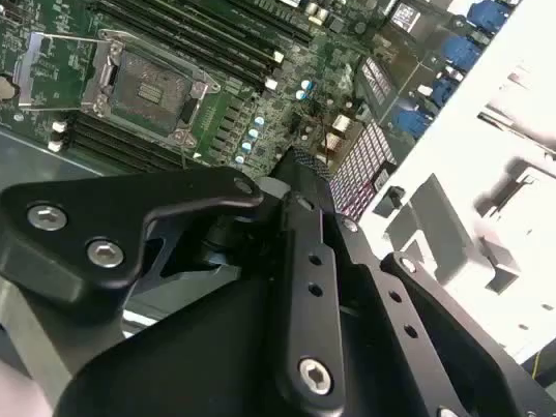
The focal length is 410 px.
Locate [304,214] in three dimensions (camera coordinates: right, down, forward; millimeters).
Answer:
(8, 2, 117)

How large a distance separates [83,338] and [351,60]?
0.992 feet

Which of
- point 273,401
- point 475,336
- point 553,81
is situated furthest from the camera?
point 553,81

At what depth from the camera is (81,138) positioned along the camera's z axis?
0.36 meters

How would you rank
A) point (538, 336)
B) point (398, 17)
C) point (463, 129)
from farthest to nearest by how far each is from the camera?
point (538, 336) > point (398, 17) > point (463, 129)

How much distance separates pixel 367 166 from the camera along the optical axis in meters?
0.26

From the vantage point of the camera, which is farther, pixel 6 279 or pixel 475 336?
pixel 475 336

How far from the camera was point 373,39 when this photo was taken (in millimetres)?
280

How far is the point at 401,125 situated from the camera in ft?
0.73

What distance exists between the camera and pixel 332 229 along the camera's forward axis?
0.13 metres

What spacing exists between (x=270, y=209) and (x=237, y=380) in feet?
0.21

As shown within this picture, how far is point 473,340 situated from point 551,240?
41.4cm

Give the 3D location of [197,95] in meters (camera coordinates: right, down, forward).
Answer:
(-0.067, -0.094, 0.337)

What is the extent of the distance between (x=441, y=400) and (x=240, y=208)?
6.3cm

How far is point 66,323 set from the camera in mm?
69

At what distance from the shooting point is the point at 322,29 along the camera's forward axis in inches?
12.11

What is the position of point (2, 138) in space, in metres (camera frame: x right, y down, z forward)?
(-0.242, -0.062, 0.352)

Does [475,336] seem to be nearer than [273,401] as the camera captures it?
No

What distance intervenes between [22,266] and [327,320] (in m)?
0.06

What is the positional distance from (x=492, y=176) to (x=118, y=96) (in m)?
0.35

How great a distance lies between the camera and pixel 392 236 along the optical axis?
411 millimetres

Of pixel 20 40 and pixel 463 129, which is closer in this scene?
pixel 463 129

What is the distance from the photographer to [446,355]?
0.338ft
